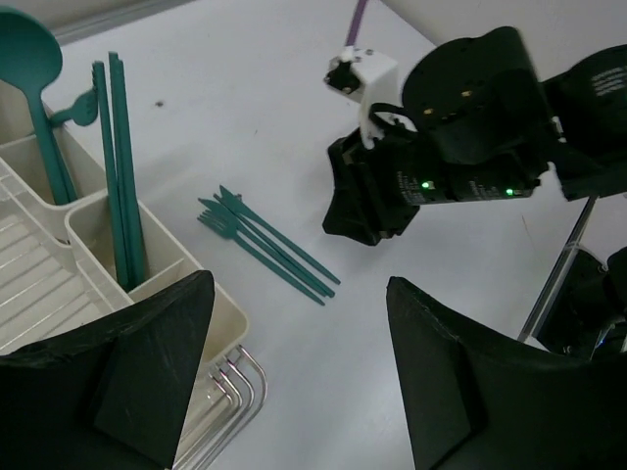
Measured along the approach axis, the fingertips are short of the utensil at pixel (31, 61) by 144 millimetres.
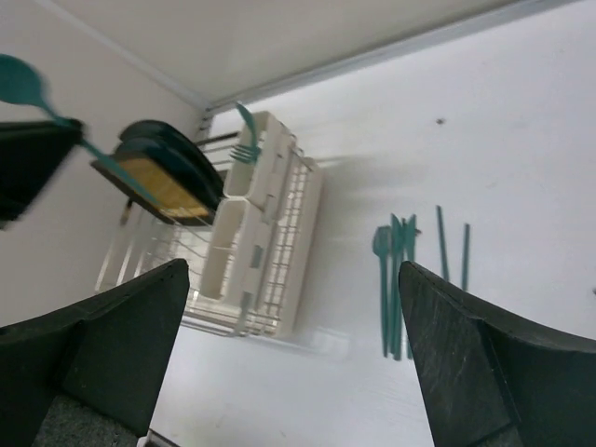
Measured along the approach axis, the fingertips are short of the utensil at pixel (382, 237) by 235 millimetres.
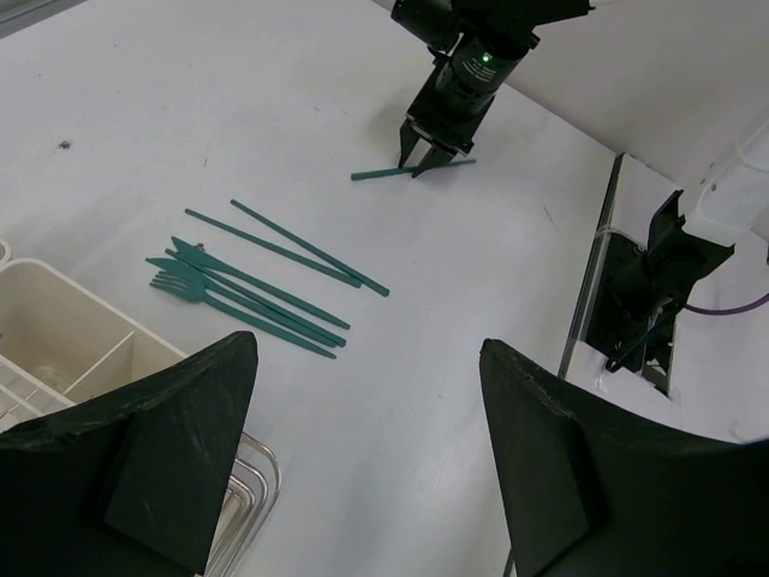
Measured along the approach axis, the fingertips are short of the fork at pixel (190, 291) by 185 millimetres.
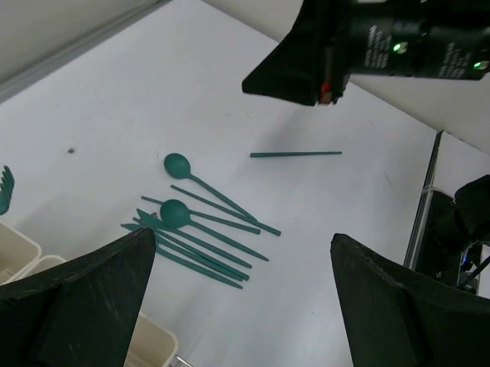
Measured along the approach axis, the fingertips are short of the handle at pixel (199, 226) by 197 millimetres.
